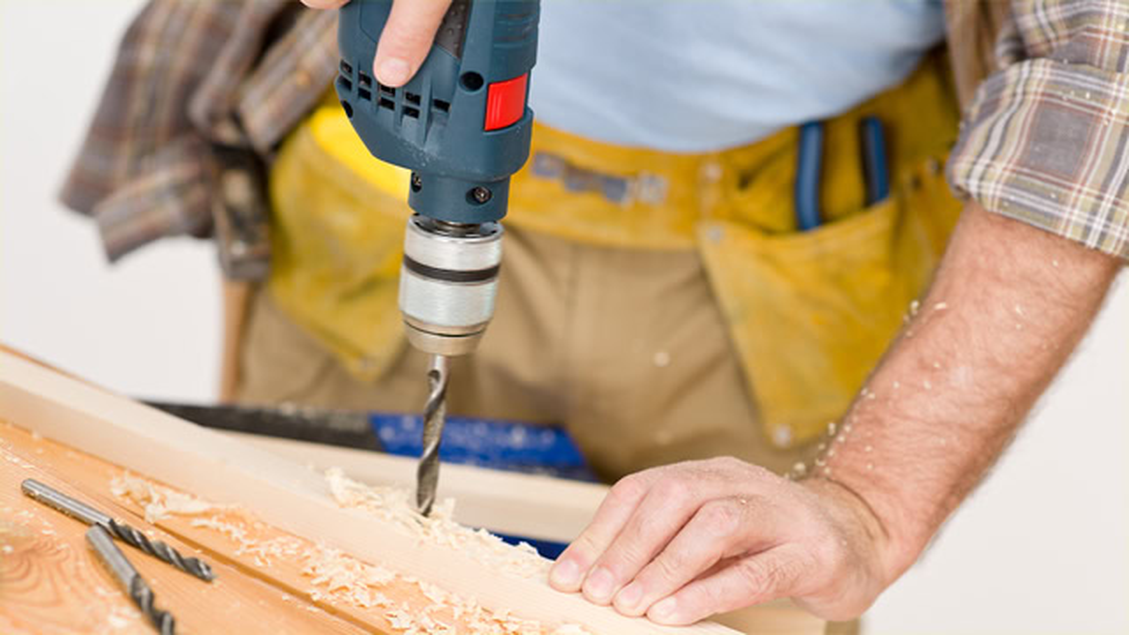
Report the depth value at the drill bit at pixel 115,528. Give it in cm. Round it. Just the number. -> 104
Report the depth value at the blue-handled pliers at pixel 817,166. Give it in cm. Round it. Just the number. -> 139
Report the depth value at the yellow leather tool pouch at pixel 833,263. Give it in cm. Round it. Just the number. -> 141
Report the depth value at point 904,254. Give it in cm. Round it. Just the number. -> 143
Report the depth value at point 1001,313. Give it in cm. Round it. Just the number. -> 119
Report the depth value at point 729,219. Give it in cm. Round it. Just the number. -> 140
